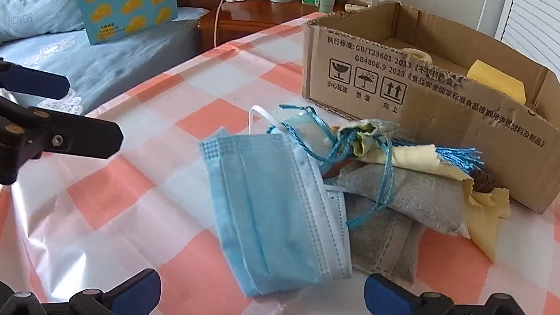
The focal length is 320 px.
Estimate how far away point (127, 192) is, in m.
0.22
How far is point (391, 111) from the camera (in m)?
0.24
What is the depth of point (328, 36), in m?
0.23
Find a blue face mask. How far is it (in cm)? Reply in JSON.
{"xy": [282, 230], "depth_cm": 14.6}
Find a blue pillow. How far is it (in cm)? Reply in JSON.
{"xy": [31, 1], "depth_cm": 65.1}
